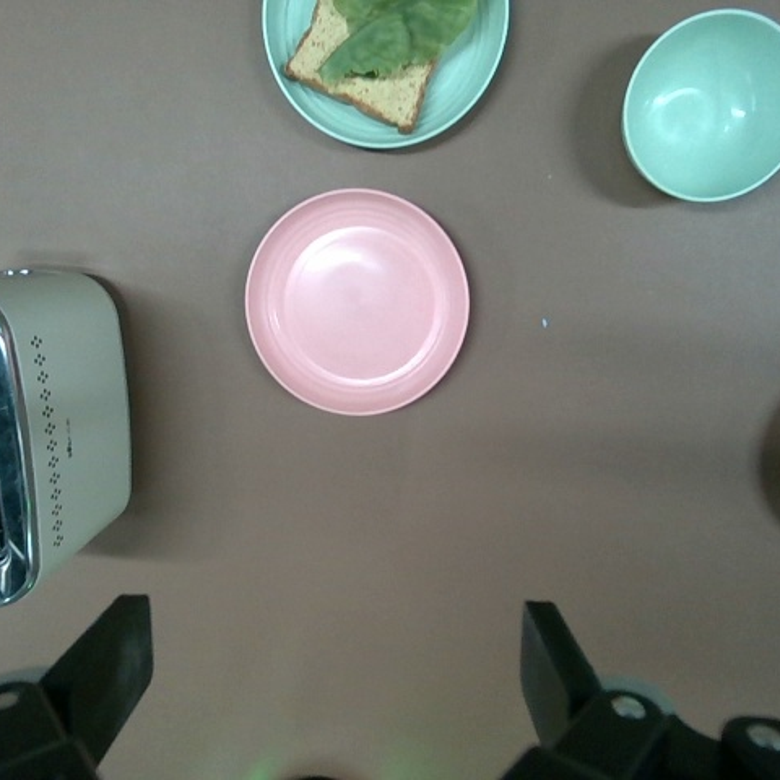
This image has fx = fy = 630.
(1) How far does the arm still need to advance before the fingertips are even with the pink plate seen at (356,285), in cm? Tell me briefly.
Solution: Looks like 42.3cm.
